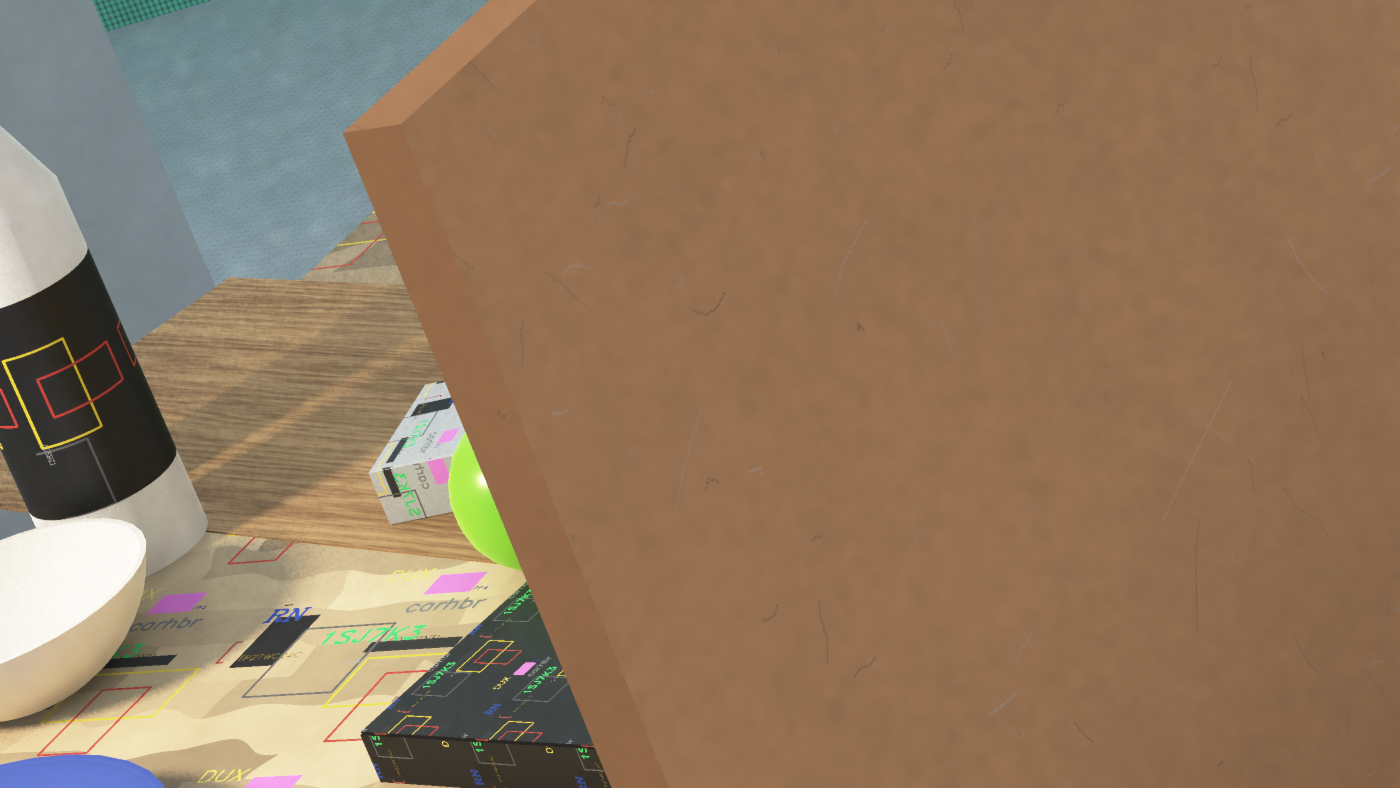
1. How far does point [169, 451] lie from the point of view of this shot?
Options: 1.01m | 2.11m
2.11m
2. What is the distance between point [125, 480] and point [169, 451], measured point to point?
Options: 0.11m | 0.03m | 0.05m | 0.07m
0.03m
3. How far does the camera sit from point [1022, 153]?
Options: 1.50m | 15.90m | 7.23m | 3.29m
1.50m
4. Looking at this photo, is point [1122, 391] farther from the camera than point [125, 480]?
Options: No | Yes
No
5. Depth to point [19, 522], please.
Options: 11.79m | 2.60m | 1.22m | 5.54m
2.60m
